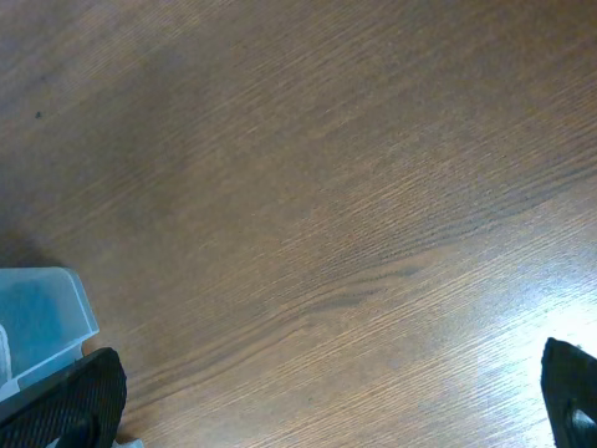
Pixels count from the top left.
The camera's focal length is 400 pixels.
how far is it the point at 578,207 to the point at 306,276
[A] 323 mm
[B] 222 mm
[B] 222 mm
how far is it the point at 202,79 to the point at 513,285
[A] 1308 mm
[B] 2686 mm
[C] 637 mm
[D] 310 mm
[D] 310 mm
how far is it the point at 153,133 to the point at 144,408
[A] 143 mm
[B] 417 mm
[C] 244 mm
[C] 244 mm
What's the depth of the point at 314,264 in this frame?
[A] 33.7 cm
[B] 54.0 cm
[A] 33.7 cm
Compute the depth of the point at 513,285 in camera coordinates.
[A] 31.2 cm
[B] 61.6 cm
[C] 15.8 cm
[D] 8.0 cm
[A] 31.2 cm
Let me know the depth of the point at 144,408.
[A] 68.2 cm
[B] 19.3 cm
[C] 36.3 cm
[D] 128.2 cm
[C] 36.3 cm
